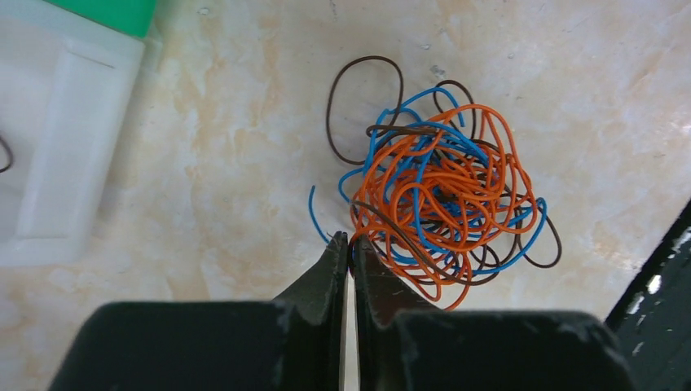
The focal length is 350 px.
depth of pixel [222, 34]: 187 mm
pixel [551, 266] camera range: 211 mm
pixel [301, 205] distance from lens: 207 mm
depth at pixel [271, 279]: 217 mm
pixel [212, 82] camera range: 193 mm
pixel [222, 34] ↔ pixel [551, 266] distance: 231 mm
